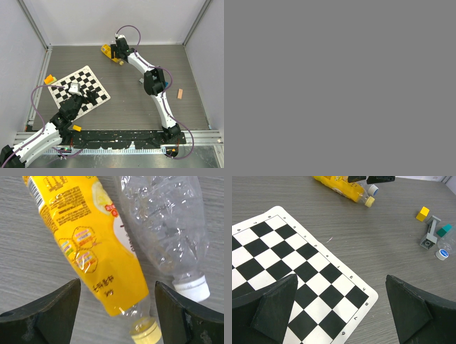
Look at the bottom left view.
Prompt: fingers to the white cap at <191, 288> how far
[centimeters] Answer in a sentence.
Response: The straight-line distance between the gripper tips and the white cap at <191, 288> is 7.4 centimetres.

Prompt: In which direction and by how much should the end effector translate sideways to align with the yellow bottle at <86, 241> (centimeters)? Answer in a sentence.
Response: The left/right gap between the gripper fingers and the yellow bottle at <86, 241> measures 2.8 centimetres left.

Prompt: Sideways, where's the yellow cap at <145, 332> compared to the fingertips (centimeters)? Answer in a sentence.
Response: The left-right offset of the yellow cap at <145, 332> with respect to the end effector is 2.8 centimetres right.

